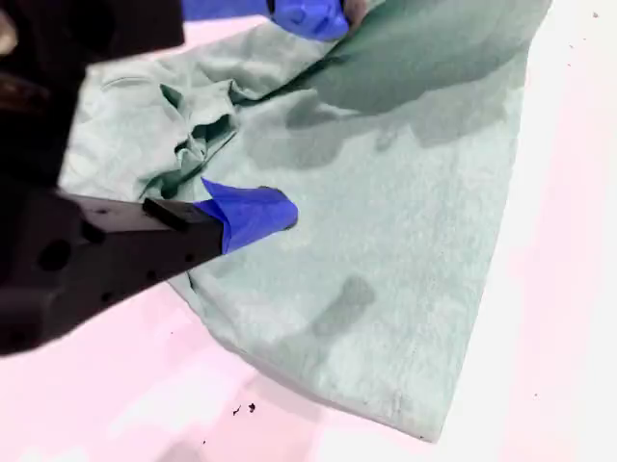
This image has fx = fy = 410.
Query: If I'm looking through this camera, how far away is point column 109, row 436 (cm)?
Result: It's about 17.3 cm away.
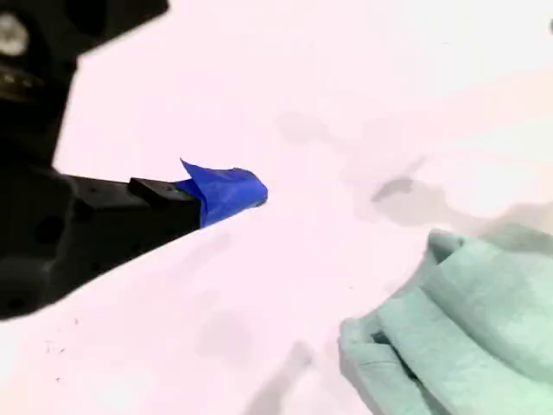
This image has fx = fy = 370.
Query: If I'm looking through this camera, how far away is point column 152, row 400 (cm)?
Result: It's about 19.8 cm away.
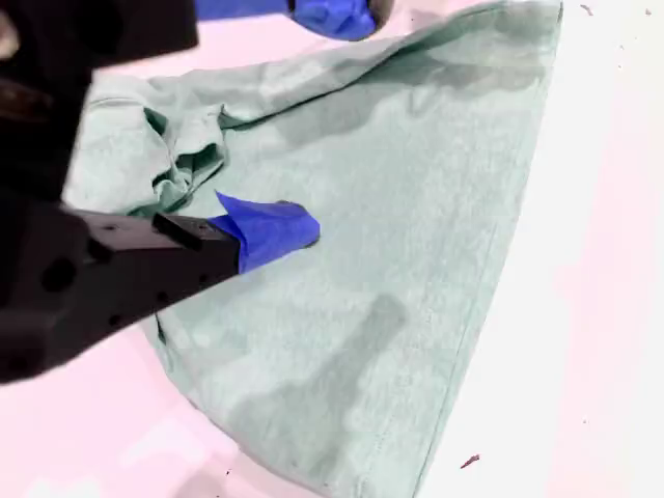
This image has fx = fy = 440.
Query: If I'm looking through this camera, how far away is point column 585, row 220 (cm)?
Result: It's about 16.7 cm away.
